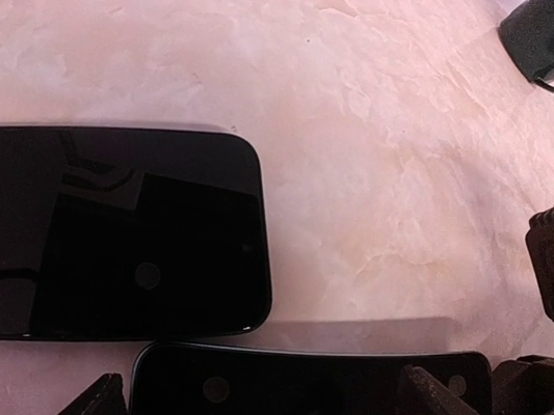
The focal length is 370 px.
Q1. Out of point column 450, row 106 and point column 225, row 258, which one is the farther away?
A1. point column 450, row 106

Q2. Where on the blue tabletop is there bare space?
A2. The tabletop is pinkish, not blue; its upper middle is bare.

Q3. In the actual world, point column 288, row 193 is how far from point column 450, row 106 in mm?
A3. 143

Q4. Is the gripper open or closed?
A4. It looks open.

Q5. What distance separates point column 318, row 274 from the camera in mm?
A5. 142

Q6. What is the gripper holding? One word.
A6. Nothing

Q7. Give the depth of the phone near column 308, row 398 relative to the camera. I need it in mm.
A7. 111

